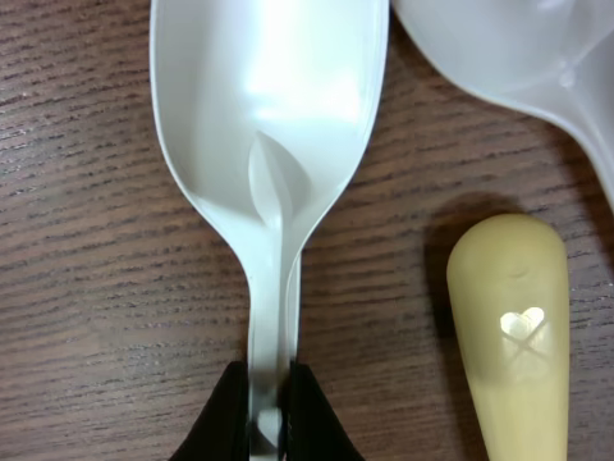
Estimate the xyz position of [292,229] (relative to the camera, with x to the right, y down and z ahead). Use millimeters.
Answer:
(-3, 0, 82)

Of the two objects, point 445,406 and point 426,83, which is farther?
point 445,406

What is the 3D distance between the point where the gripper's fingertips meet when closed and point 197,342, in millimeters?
18

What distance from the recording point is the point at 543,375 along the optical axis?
8.8 centimetres

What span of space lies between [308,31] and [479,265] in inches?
2.08

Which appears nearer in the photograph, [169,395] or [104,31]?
[104,31]

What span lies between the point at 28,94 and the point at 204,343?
6.4 centimetres

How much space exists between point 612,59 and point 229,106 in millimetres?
67

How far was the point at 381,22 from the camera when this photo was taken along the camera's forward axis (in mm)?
71

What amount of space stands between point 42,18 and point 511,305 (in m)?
0.101

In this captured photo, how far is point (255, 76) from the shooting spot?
0.072 meters

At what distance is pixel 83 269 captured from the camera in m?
0.087

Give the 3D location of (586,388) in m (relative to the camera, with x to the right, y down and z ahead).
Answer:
(0.067, 0.038, 0.107)

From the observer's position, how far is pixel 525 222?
83mm

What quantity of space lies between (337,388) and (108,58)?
88 mm

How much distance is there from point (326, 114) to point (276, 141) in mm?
10

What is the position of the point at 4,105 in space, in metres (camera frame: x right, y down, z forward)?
(-0.058, -0.024, 0.074)

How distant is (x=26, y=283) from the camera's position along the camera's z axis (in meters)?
0.087

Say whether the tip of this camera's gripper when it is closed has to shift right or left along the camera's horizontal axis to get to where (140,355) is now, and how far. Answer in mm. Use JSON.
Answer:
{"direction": "left", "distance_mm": 31}

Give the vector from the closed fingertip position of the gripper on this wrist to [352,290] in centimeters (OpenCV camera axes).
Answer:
(1.9, -2.1, -0.2)

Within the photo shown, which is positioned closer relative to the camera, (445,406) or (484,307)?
(484,307)

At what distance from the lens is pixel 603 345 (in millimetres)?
102

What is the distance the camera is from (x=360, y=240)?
0.291ft

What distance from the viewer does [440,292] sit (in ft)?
0.310
